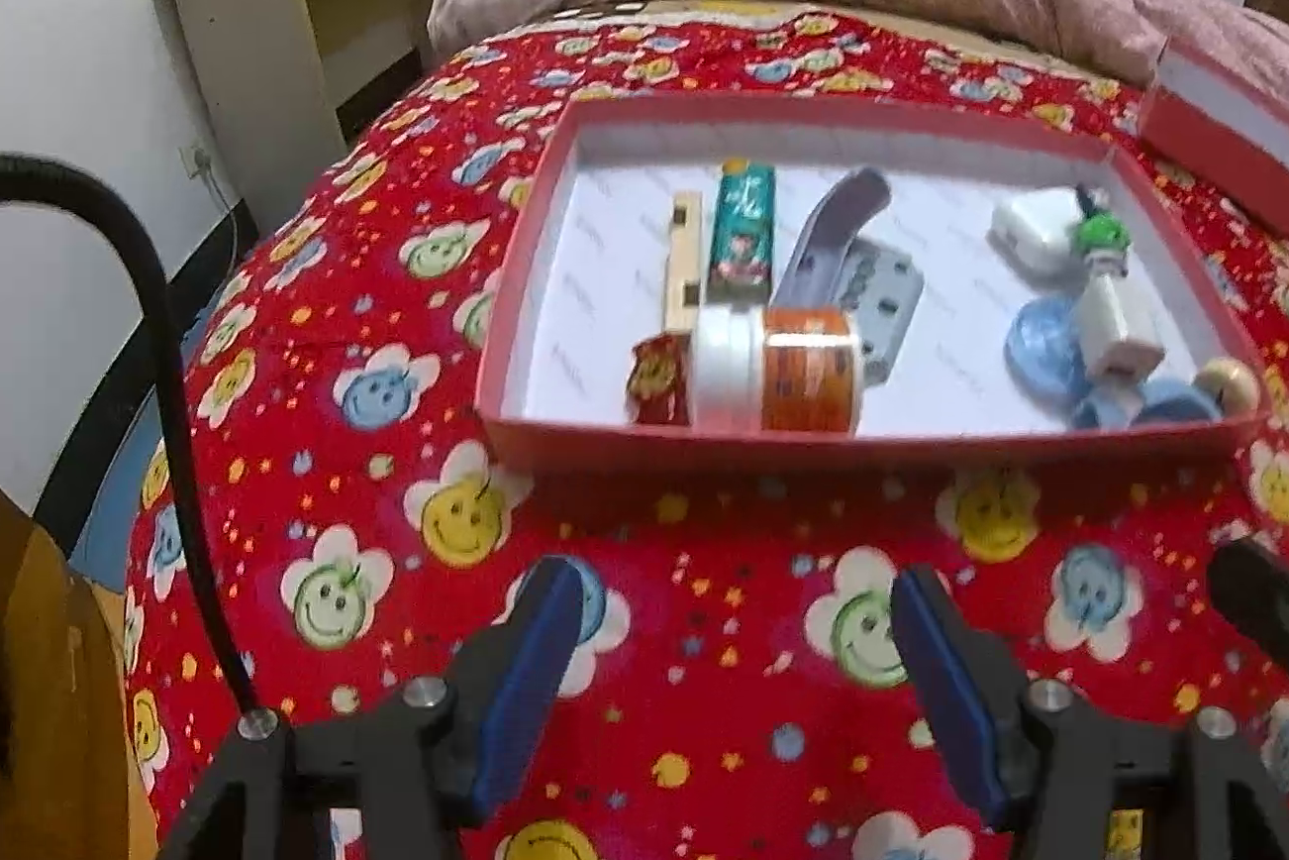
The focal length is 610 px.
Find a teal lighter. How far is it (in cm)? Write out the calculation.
Location: (742, 225)
Endpoints: (713, 231), (774, 233)
Apparent size = √((774 - 713)² + (233 - 231)²) = 61 px
Real size ≈ 2.3 cm
Distance from the camera = focal length × real size / apparent size = 610 × 2.3 / 61 = 23.0 cm
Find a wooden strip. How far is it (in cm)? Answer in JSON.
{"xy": [684, 264], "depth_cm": 20.9}
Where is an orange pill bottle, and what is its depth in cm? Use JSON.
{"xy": [778, 373], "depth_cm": 15.1}
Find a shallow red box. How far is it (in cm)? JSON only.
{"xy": [856, 445], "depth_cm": 15.1}
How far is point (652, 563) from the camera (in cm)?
16.3
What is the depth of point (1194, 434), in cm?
16.0
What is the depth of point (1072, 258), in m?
0.22
